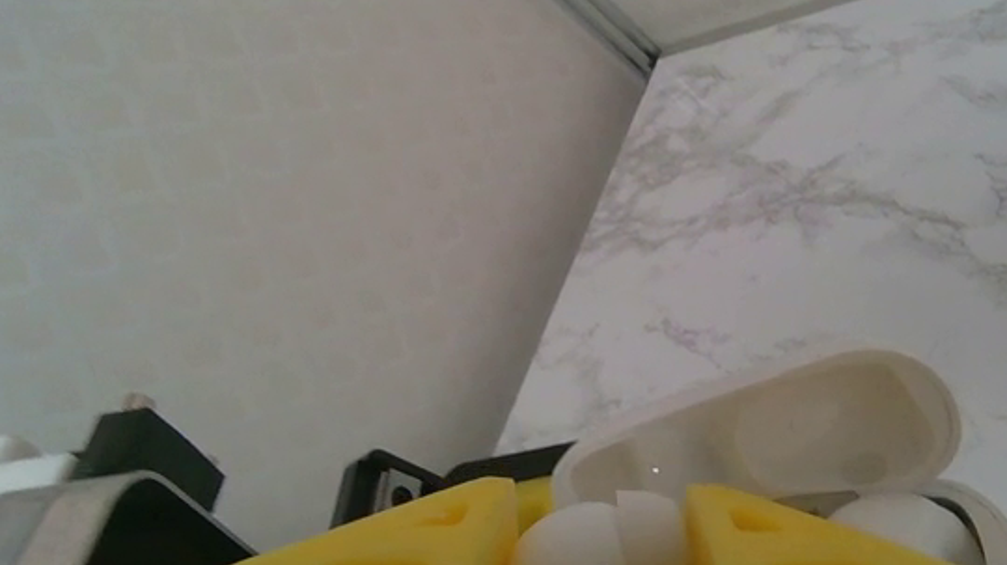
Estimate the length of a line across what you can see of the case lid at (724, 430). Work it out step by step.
Real size ≈ 5.4 cm
Edges: (579, 441), (957, 414)
Size in pixels = √((957 - 579)² + (441 - 414)²) = 379 px
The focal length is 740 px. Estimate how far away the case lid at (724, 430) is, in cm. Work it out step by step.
Depth = focal length × real size / size in pixels = 740 × 5.4 / 379 = 10.5 cm
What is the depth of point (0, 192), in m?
0.511
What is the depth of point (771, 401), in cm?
10.2
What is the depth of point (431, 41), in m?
0.742
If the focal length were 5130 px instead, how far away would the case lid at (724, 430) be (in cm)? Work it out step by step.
Depth = focal length × real size / size in pixels = 5130 × 5.4 / 379 = 73.1 cm
